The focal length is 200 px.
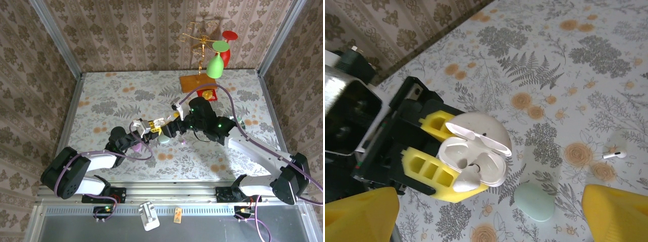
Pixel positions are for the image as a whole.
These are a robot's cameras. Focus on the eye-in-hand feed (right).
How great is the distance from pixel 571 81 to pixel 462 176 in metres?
0.342

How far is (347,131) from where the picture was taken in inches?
4.43

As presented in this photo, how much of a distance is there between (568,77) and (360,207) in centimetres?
40.3

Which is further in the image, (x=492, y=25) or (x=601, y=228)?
(x=492, y=25)

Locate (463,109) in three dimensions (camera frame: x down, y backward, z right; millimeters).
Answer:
(-24, -428, -53)

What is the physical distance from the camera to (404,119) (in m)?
0.155

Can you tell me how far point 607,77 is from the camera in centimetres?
36.9

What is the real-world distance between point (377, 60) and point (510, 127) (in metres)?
0.490

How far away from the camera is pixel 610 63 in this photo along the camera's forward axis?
382 mm

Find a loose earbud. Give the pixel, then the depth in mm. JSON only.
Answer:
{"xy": [614, 154], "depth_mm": 287}

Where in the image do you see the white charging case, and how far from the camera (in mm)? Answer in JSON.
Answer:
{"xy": [474, 155], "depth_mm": 131}

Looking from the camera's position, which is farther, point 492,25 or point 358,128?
point 492,25

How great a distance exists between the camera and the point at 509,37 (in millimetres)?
509

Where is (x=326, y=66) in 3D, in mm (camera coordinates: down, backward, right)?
(-29, -104, -86)

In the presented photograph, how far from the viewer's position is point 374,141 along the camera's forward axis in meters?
0.155

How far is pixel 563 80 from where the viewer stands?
393 mm

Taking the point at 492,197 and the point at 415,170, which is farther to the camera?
the point at 492,197

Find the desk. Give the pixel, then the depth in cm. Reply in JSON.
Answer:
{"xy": [562, 76], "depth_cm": 39.9}

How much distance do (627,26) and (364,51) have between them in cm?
67.8

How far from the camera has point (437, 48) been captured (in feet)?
1.895
